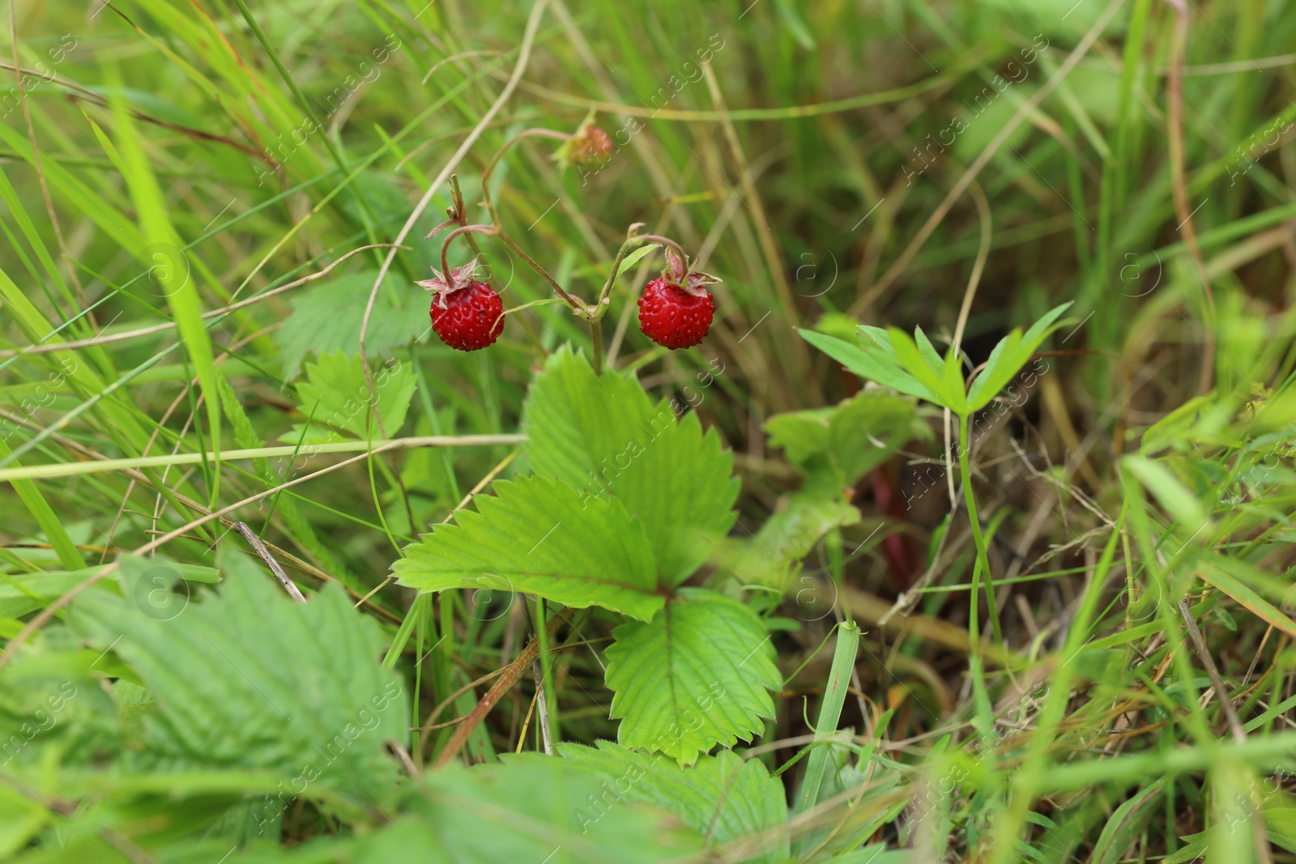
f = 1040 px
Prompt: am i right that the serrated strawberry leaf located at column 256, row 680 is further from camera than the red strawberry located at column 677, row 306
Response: No

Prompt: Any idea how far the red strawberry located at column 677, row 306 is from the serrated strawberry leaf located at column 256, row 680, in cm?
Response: ~8.7cm

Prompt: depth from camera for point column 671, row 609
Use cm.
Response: Around 18.7cm.

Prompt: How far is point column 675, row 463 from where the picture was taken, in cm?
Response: Point column 675, row 463 sits about 19.1cm away.

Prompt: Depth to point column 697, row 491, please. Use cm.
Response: Roughly 19.2cm.

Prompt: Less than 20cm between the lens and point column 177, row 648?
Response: Yes

